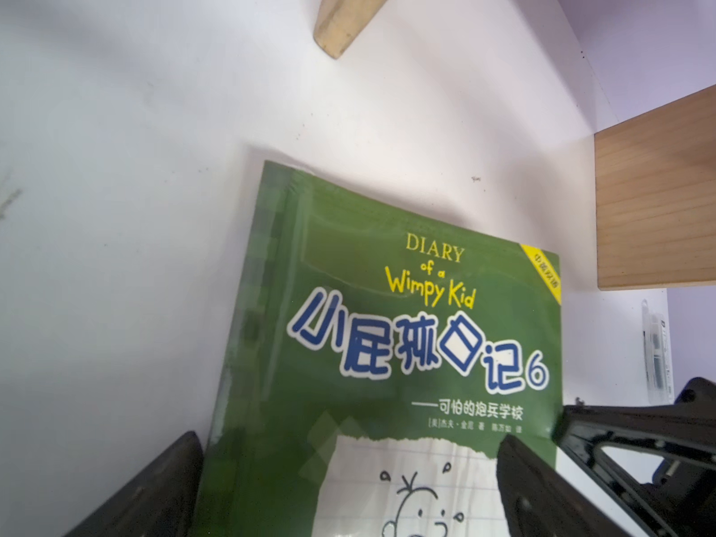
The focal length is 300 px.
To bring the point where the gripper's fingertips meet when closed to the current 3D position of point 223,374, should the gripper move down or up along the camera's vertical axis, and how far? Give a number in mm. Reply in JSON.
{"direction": "up", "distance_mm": 20}

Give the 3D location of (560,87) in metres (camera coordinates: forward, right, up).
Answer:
(0.363, 0.237, 0.199)

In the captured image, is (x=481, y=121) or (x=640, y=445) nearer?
(x=640, y=445)

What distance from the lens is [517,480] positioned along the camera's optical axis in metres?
0.08

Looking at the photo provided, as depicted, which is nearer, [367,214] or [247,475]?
[247,475]

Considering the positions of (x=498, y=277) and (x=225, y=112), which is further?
(x=498, y=277)

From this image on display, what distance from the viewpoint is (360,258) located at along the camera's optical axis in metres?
0.12

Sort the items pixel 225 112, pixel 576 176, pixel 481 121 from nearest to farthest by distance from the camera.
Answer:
pixel 225 112 < pixel 481 121 < pixel 576 176

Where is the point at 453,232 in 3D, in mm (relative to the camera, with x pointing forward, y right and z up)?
(136, 43, 15)

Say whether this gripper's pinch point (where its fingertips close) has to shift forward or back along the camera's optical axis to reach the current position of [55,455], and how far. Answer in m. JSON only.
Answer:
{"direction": "back", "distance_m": 0.019}

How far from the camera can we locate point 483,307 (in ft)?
0.45

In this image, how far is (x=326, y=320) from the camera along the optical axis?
10.6 centimetres

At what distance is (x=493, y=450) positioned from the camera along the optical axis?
0.419 feet

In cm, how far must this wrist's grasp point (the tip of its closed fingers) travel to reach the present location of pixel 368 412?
1.4

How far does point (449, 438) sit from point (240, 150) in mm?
134

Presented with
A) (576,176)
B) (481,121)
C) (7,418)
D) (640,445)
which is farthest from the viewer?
(576,176)

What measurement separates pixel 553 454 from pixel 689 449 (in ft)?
0.17

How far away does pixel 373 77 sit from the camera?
16.5 cm

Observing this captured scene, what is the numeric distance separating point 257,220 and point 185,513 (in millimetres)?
85

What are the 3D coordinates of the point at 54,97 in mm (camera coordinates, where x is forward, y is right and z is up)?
(85, -87, 46)

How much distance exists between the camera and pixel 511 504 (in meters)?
0.09

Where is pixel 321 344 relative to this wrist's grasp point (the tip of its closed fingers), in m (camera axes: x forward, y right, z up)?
(0.010, -0.011, 0.027)

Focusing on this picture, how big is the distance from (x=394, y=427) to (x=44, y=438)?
4.02 inches

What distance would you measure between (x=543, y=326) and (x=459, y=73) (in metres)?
0.17

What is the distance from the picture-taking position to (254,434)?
9.1 centimetres

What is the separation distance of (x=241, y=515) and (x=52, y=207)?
9.8 centimetres

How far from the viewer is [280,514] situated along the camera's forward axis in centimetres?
9.0
